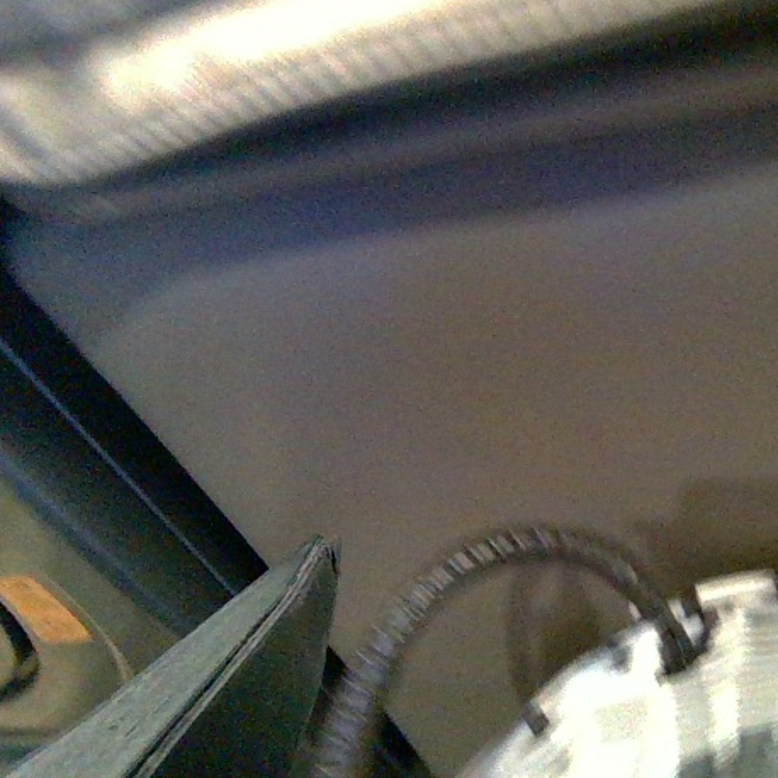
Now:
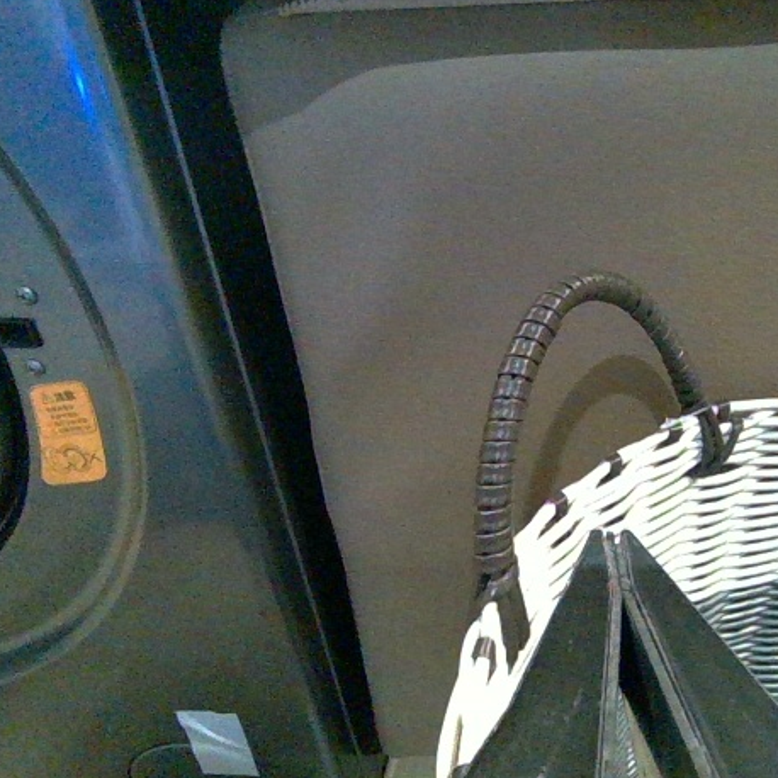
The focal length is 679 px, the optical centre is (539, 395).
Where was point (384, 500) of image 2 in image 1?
[363, 637]
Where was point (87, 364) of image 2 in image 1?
[26, 565]
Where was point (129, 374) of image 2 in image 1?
[65, 573]
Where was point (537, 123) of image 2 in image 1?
[380, 309]
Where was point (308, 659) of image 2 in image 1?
hidden
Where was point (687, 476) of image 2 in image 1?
[652, 676]
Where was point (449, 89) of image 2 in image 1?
[261, 285]
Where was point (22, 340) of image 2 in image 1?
out of view
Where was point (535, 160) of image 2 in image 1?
[394, 348]
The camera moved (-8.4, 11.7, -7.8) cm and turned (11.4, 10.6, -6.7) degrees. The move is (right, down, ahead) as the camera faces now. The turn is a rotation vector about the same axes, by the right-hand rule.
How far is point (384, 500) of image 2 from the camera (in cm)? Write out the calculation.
Same point in image 1: (363, 637)
Lens distortion: small
Corrected for the turn = (363, 637) rotated by (-11.4, -10.6, 6.7) degrees = (152, 795)
Shift in y = 795 - 500 = 295 px
Pixels from centre = 795 - 395 = 400 px
Depth = (focal length * move down - pixels from centre * move ahead) / shift = (679 * 11.7 - 400 * (-7.8)) / 295 = (7944.3 - (-3120)) / 295 = 11064.3 / 295 = 37.5 cm
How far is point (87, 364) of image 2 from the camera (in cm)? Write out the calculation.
Same point in image 1: (26, 565)
Lens distortion: small
Corrected for the turn = (26, 565) rotated by (-11.4, -10.6, 6.7) degrees = (-290, 680)
Shift in x = -290 - 87 = -377 px
Pixels from centre = -290 - 539 = -829 px
Depth = (focal length * move right - pixels from centre * move ahead) / shift = (679 * (-8.4) - (-829) * (-7.8)) / (-377) = (-5703.6 - 6466.2) / (-377) = -12169.8 / (-377) = 32.3 cm
